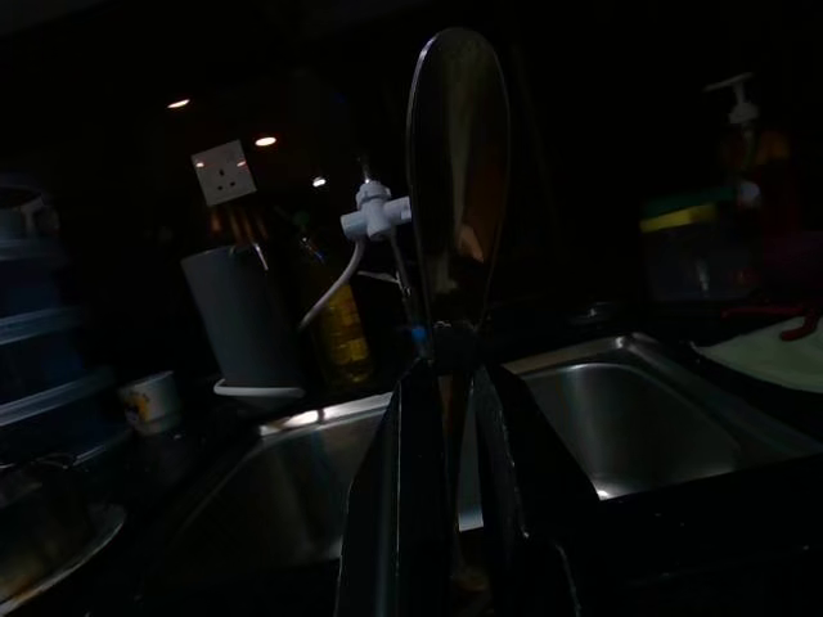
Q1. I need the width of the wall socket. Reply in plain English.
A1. The width across the wall socket works out to 7.9 cm.

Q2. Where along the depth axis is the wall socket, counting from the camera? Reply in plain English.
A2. From the lens, the wall socket is about 78.3 cm away.

